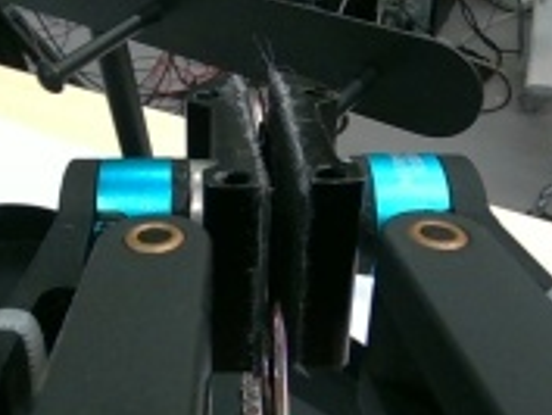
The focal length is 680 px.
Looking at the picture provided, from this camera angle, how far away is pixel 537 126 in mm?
1439

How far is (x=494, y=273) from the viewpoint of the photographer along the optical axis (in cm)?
7.1

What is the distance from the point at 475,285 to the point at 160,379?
0.106 feet

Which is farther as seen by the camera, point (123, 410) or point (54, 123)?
point (54, 123)

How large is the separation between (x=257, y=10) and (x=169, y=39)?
0.102ft

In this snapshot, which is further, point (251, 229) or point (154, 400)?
point (251, 229)

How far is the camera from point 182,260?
0.235 ft

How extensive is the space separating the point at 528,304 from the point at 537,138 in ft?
4.727

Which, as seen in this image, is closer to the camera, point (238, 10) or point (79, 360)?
point (79, 360)

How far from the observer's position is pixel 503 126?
4.747 ft

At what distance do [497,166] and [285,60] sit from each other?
1.264 metres

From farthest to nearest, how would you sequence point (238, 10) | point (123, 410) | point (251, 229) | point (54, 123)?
point (54, 123)
point (238, 10)
point (251, 229)
point (123, 410)

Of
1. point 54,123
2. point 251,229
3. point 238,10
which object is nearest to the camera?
point 251,229

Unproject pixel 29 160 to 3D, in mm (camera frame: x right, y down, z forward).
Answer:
(-162, -30, 428)

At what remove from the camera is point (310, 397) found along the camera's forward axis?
295 mm

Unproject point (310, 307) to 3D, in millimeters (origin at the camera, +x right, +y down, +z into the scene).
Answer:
(4, 13, 91)

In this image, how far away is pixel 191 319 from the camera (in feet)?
0.206

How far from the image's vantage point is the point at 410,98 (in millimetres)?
155

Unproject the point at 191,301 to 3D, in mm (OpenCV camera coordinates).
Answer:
(-8, 9, 66)

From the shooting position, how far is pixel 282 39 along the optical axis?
0.165 metres

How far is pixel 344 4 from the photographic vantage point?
5.143 ft

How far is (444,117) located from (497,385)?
10.4 cm
